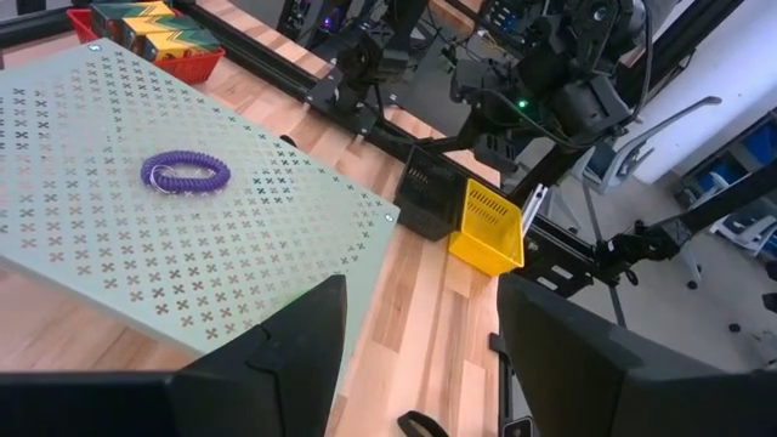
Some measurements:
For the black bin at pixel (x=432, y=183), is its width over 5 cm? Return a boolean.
true

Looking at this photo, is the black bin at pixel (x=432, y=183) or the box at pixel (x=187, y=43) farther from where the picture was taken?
The black bin, it's more distant.

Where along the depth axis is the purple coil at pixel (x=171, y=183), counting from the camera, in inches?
Roughly 11.1 in from the viewpoint.

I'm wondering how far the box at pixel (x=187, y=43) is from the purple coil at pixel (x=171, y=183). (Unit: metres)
Approximately 0.339 m.

